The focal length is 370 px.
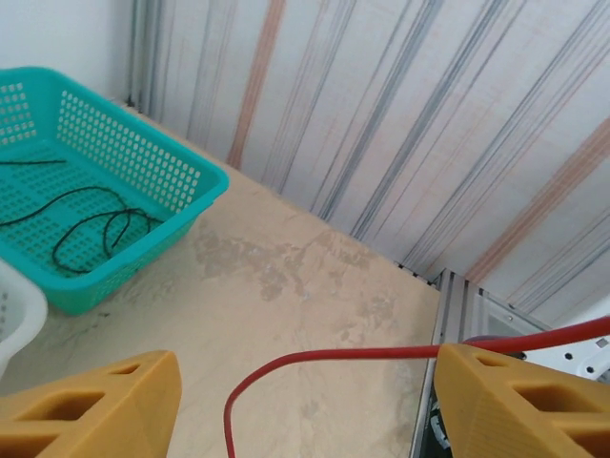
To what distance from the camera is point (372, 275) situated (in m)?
0.62

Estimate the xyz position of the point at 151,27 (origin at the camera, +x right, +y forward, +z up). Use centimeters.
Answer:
(-28.6, 70.0, 37.9)

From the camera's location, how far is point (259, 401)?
0.40m

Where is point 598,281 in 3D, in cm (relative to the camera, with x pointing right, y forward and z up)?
(49.0, 60.6, -9.0)

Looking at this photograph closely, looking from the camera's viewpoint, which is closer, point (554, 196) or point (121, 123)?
point (121, 123)

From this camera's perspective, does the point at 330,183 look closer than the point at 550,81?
No

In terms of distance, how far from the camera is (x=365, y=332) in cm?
52.7

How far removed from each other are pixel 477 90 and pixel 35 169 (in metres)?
0.66

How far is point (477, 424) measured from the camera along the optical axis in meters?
0.07

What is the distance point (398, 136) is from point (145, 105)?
542 millimetres

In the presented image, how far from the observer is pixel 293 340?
1.563 ft

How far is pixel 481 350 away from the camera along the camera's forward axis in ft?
0.27

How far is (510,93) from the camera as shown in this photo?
53.0 cm

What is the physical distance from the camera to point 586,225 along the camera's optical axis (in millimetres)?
573

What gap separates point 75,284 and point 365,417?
34.1 centimetres

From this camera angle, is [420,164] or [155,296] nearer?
[155,296]

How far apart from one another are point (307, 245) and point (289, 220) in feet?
0.20
